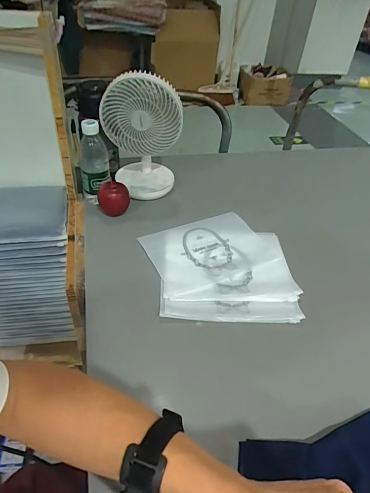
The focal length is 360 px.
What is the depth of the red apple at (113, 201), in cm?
74.6
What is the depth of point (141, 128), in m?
0.706
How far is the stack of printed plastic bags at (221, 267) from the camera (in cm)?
66.7
